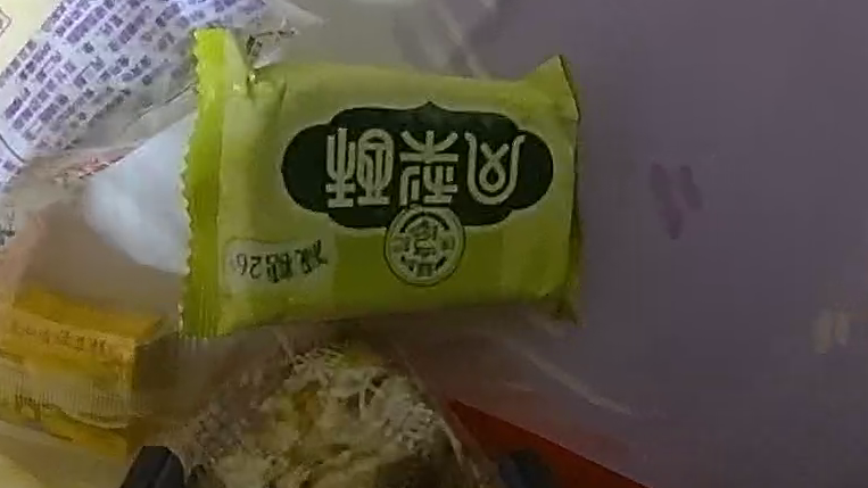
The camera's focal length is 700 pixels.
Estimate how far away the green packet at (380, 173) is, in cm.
11.0
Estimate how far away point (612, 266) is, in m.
0.133
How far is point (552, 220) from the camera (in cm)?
12.0
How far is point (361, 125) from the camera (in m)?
0.103
